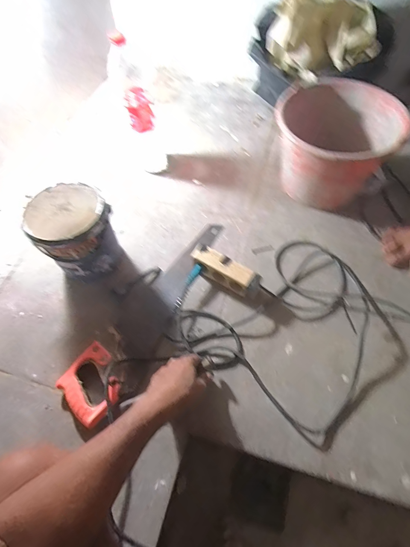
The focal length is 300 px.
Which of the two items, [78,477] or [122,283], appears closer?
[78,477]

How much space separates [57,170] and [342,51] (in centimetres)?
96.8

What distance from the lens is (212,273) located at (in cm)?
66.7

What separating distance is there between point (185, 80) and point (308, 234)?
0.827 meters

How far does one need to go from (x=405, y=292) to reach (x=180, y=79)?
41.64 inches

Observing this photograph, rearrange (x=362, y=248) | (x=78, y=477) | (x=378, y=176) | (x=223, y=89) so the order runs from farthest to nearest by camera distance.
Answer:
(x=223, y=89) → (x=378, y=176) → (x=362, y=248) → (x=78, y=477)

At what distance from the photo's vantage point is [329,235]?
74.3 centimetres

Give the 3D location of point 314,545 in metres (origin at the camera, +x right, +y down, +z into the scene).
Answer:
(0.193, 0.477, 0.534)

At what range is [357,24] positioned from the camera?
0.738m

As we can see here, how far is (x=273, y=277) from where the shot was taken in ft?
2.251

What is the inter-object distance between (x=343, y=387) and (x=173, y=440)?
1.072ft

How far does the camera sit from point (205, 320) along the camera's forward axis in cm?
64.4

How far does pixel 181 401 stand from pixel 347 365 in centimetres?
33.1

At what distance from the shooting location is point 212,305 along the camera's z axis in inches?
26.05

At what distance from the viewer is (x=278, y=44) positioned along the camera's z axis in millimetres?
819

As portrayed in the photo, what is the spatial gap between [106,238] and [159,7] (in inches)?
48.19

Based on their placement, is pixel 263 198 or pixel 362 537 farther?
pixel 263 198

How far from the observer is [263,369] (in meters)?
0.592

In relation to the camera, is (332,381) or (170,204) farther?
(170,204)

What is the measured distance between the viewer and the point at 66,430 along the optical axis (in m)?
0.544

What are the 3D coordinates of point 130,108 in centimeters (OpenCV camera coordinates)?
(-18.7, -41.7, 76.9)

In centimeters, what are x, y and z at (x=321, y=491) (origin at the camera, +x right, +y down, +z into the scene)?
(21.5, 40.0, 55.9)

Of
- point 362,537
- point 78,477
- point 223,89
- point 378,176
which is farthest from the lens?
point 223,89
